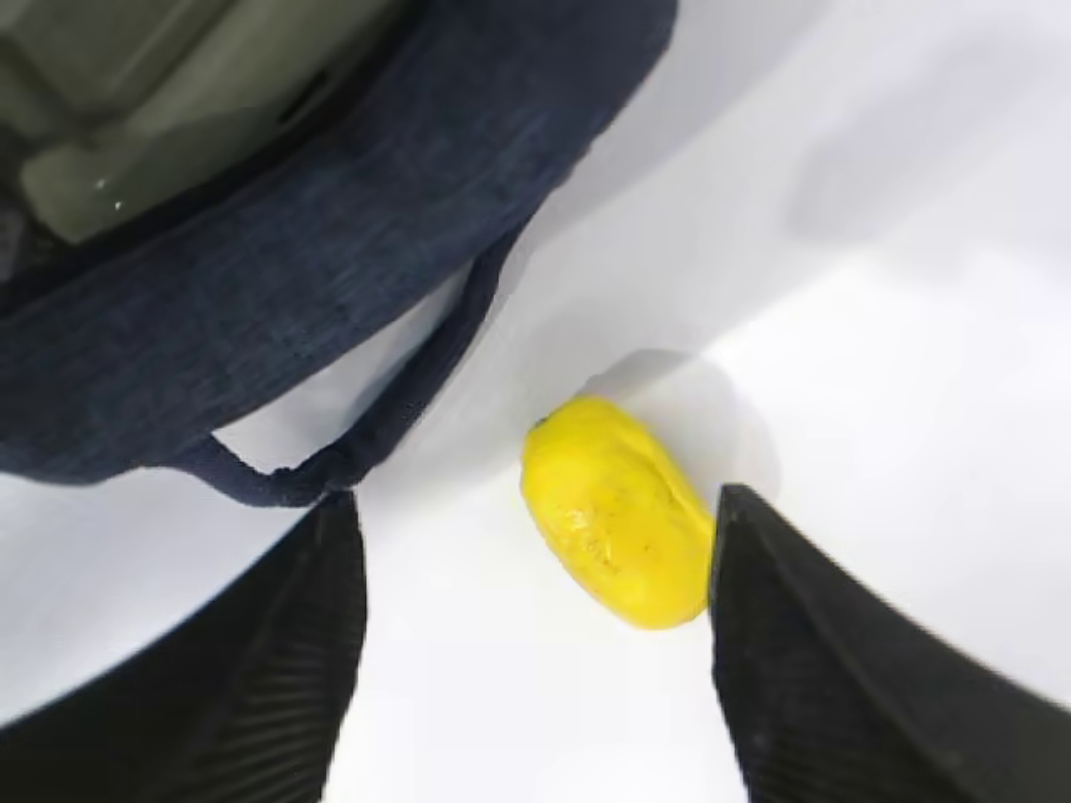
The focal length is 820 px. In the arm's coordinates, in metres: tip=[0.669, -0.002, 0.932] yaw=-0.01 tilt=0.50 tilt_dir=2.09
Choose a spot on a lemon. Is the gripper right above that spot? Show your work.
Lemon: pixel (620, 514)
Spot straight below the gripper: (628, 460)
Gap right in the image ≈ -0.003 m
Gap up in the image ≈ -0.015 m
Image right, in the arm's axes = (cos(yaw), sin(yaw)) = (cos(-0.01), sin(-0.01)) = (1.000, -0.010)
Image up, in the arm's axes = (-sin(yaw), cos(yaw)) = (0.010, 1.000)
Move = gap right × image right + gap up × image up = -0.003 × (1.000, -0.010) + (-0.015) × (0.010, 1.000) = (-0.003, -0.015) m
New position = tip + move = (0.669, -0.002) + (-0.003, -0.015) = (0.666, -0.017) m
Distance to move = √((-0.003)² + (-0.015)²) = 0.015 m
Lined up (within 0.02 m)? 0.015 < 0.02, so yes
